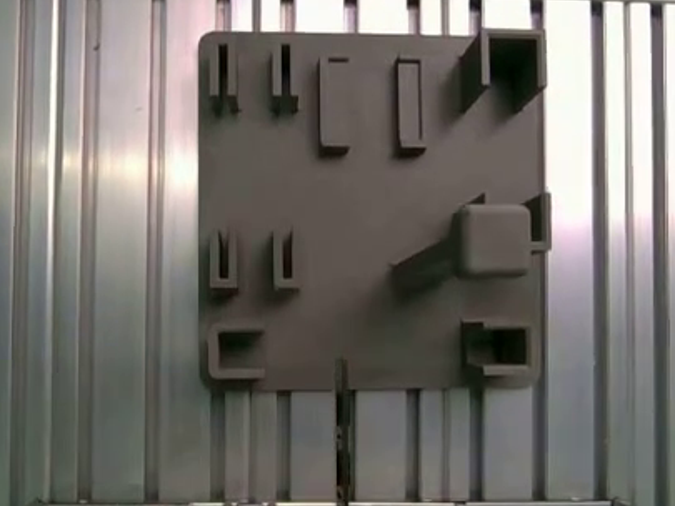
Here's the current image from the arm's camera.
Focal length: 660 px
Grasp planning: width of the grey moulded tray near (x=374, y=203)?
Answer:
Maybe 20.2 cm.
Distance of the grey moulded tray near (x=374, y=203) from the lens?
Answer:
Roughly 40.0 cm from the viewpoint.
